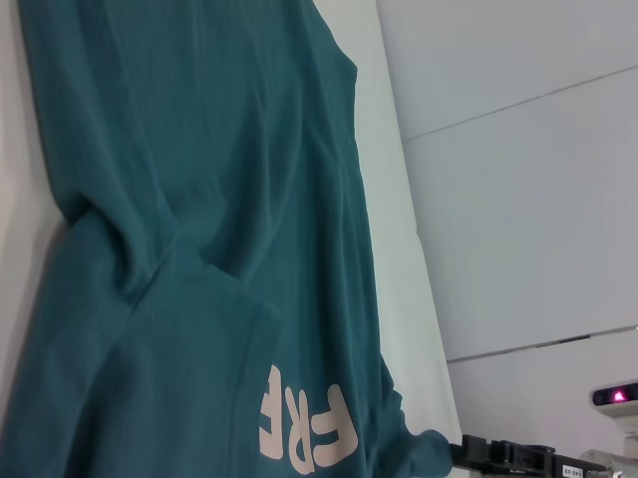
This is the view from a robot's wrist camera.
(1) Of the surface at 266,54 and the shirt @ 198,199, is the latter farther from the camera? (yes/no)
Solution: no
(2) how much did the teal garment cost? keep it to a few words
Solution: can't tell from the photo
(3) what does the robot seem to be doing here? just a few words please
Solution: handling or folding a garment
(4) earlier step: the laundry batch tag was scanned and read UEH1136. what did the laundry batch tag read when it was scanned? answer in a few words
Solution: UEH1136
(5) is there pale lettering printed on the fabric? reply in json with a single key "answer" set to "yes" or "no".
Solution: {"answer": "yes"}
